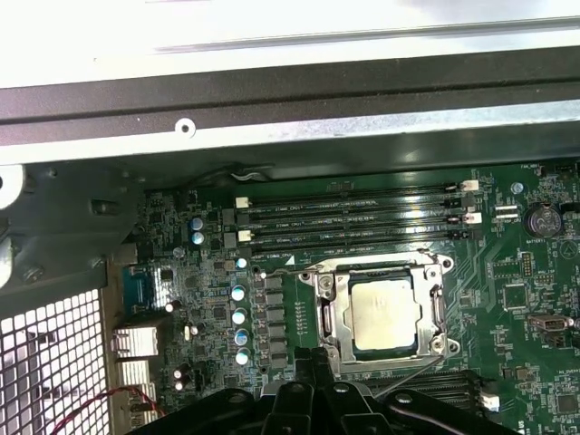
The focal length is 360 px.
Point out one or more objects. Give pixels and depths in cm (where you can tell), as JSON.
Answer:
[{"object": "silver cpu cover", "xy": [332, 313], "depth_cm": 22.9}, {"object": "thin wire locking lever", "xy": [414, 374]}]

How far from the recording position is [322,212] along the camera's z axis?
23.6 cm

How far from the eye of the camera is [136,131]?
87 mm

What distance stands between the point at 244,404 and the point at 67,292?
0.118 meters

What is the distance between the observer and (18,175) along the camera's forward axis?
0.089 metres

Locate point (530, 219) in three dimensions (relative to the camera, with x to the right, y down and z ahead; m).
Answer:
(0.158, -0.001, 0.234)

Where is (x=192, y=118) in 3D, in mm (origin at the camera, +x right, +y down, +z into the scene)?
(-24, -25, 88)

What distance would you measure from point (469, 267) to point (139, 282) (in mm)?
217

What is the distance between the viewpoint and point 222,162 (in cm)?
18.1

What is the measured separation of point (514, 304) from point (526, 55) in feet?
0.660

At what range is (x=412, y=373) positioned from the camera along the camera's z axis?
9.19 inches

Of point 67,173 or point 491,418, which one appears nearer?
point 67,173

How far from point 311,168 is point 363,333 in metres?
0.110

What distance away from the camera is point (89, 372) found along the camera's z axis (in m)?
0.183

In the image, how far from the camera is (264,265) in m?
0.236

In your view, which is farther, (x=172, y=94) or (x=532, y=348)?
(x=532, y=348)

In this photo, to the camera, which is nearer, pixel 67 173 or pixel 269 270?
pixel 67 173

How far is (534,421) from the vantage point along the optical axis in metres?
0.237
